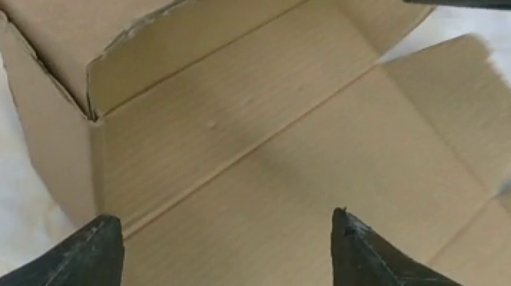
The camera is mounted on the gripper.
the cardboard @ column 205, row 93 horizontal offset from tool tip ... 0.9 cm to the left.
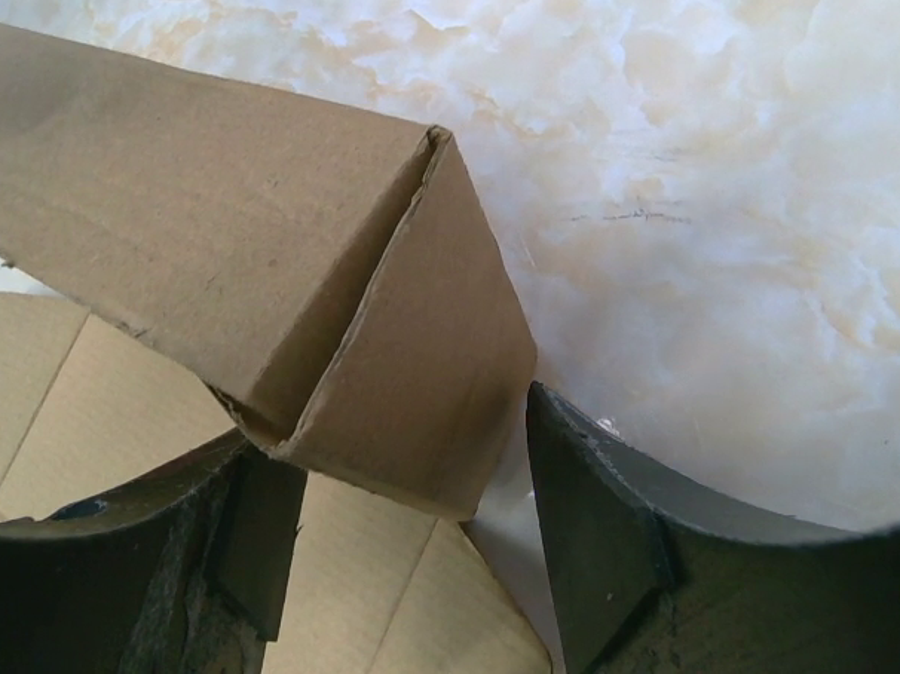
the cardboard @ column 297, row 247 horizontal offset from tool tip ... 1.6 cm to the left.
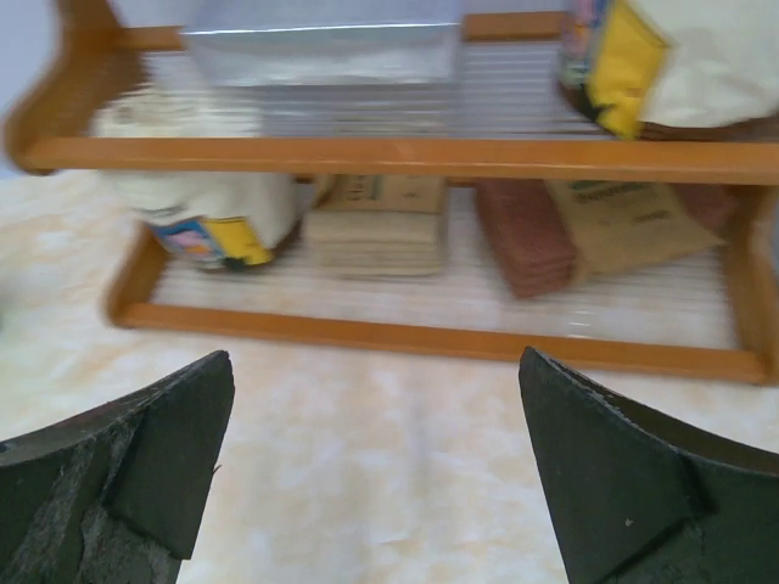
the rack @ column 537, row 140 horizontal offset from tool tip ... 8.3 cm to the right.
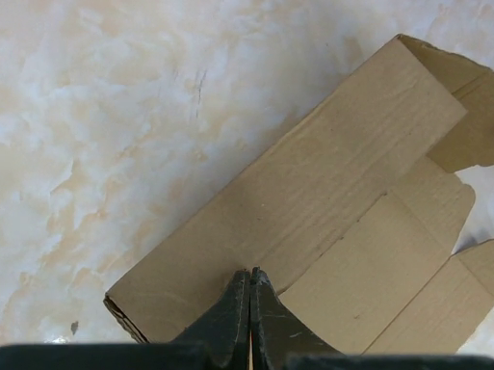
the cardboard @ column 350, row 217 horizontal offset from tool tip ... 4.4 cm to the right.
